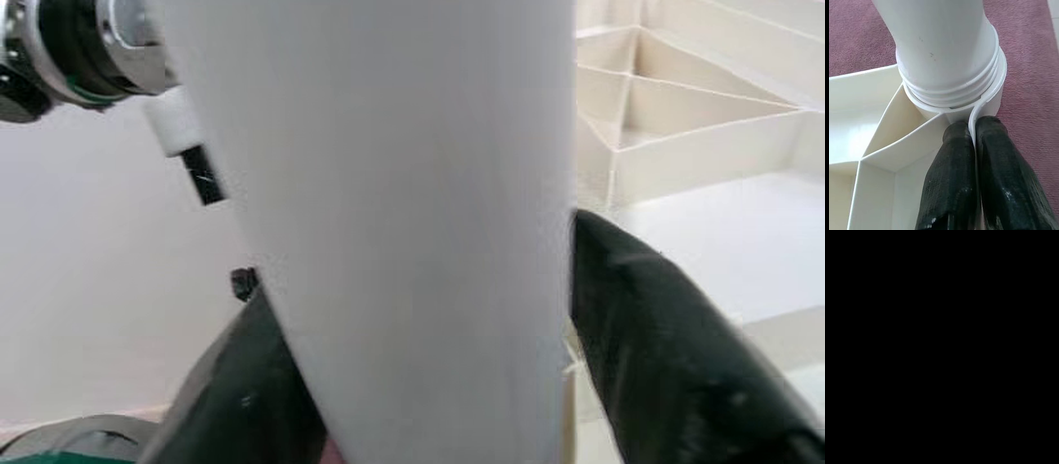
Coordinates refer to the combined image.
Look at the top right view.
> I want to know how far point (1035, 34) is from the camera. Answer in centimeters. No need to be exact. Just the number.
19
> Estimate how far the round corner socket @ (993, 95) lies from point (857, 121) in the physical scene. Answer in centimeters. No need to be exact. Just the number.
16
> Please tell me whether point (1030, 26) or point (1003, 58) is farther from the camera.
point (1030, 26)
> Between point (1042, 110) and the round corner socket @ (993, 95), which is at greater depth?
point (1042, 110)
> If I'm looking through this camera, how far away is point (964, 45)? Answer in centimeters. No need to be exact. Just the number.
7
